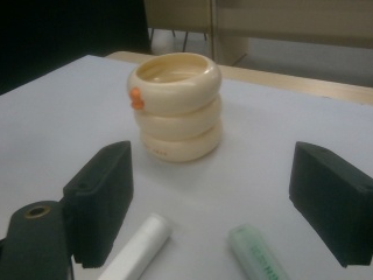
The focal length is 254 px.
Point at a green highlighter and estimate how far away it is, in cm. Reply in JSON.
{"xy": [259, 258], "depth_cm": 18.6}
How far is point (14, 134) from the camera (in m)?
0.38
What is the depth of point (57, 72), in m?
0.56
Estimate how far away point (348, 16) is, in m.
1.33
